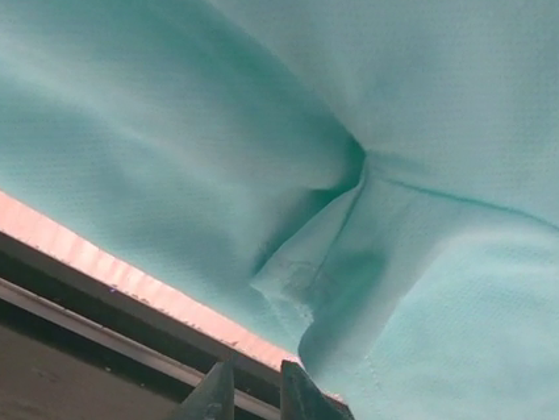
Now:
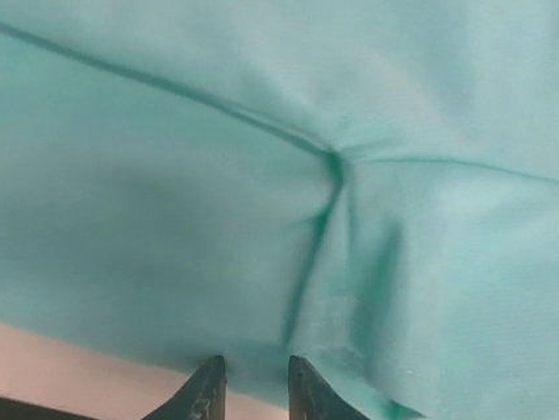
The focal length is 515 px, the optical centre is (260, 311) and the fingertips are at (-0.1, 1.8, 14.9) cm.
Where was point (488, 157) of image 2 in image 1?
[525, 205]
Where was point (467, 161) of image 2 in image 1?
[498, 205]
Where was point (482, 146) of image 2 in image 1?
[524, 195]
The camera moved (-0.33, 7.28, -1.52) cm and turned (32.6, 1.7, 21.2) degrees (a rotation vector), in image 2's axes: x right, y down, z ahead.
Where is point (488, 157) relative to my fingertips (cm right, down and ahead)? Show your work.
Same point in image 1: (525, 205)
Lens distortion: small
With the camera's turn undone = (525, 205) rotated by (-32.6, -1.7, -21.2) degrees = (504, 412)
Shift in y = 412 - 157 = 255 px
Pixels from centre = 412 - 311 = 101 px
Depth = (focal length · move down - pixels from centre · move ahead) / shift = (515 · 7.28 - 101 · (-1.52)) / 255 = (3749.2 - (-153.52)) / 255 = 3902.72 / 255 = 15.3 cm
Right of the camera = (x - centre x) · depth / focal length = (488 - 260) · 15.3 / 515 = 6.8 cm
Down from the camera = (y - centre y) · depth / focal length = (157 - 311) · 15.3 / 515 = -4.6 cm
Offset = (right, down, depth) - fingertips = (6.8, -4.6, 15.3) - (-0.1, 1.8, 14.9) = (6.9, -6.4, 0.4) cm
Would the fingertips close on that exact spot? no
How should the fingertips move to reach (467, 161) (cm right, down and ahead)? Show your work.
Same point in image 1: (498, 205)
Lens distortion: small
With the camera's turn undone = (498, 205) rotated by (-32.6, -1.7, -21.2) degrees = (481, 422)
Shift in y = 422 - 161 = 261 px
Pixels from centre = 422 - 311 = 111 px
Depth = (focal length · move down - pixels from centre · move ahead) / shift = (515 · 7.28 - 111 · (-1.52)) / 261 = (3749.2 - (-168.72)) / 261 = 3917.92 / 261 = 15.0 cm
Right of the camera = (x - centre x) · depth / focal length = (467 - 260) · 15.0 / 515 = 6.0 cm
Down from the camera = (y - centre y) · depth / focal length = (161 - 311) · 15.0 / 515 = -4.4 cm
Offset = (right, down, depth) - fingertips = (6.0, -4.4, 15.0) - (-0.1, 1.8, 14.9) = (6.1, -6.2, 0.1) cm
Would the fingertips close on that exact spot? no
